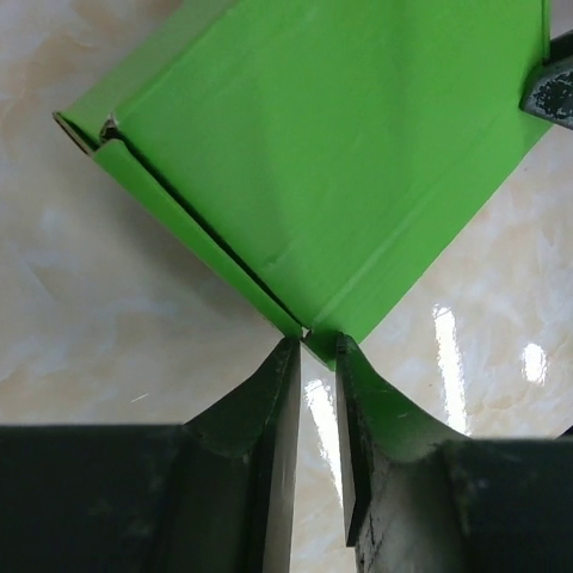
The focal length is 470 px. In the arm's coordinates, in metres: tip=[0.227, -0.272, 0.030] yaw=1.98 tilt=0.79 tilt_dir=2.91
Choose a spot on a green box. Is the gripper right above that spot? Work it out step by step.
Green box: at (316, 142)
Spot straight below the gripper: (317, 347)
Error right in the image ≈ -0.009 m
Error up in the image ≈ 0.062 m
Image right, in the arm's axes = (cos(yaw), sin(yaw)) = (cos(1.98), sin(1.98)) = (-0.398, 0.917)
Image up, in the arm's axes = (-sin(yaw), cos(yaw)) = (-0.917, -0.398)
Move = error right × image right + error up × image up = -0.009 × (-0.398, 0.917) + 0.062 × (-0.917, -0.398) = (-0.053, -0.033) m
Goal = tip + move = (0.227, -0.272) + (-0.053, -0.033) = (0.174, -0.305) m
Distance to move = √((-0.053)² + (-0.033)²) = 0.062 m
Lined up (within 0.02 m)? 0.062 ≥ 0.02, so no
